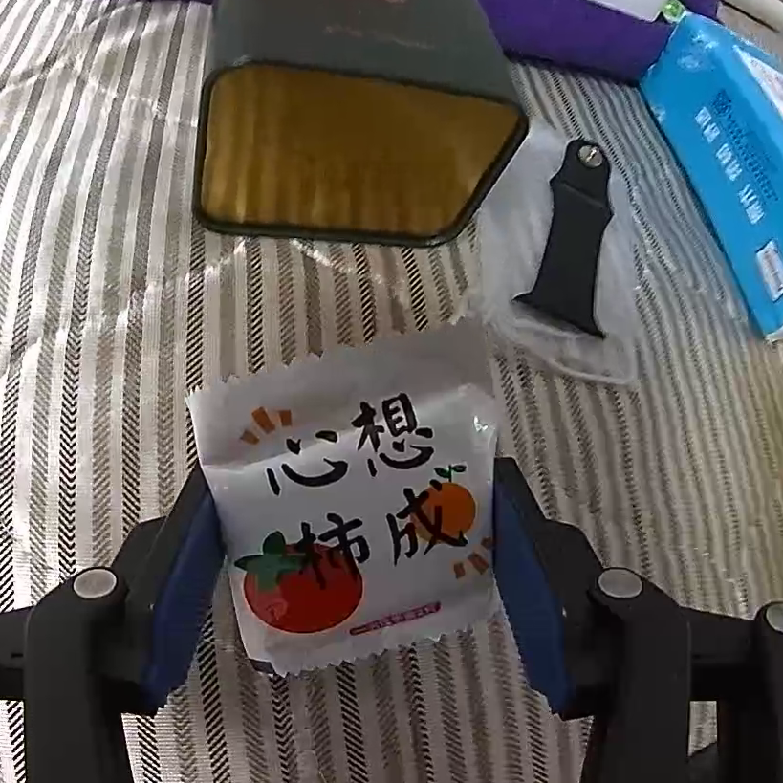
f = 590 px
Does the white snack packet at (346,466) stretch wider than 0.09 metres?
No.

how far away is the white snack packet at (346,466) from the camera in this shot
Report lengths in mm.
About 100 millimetres.

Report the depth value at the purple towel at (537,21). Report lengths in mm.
About 231 millimetres.

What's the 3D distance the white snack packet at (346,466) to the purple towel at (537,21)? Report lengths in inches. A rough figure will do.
About 9 inches.

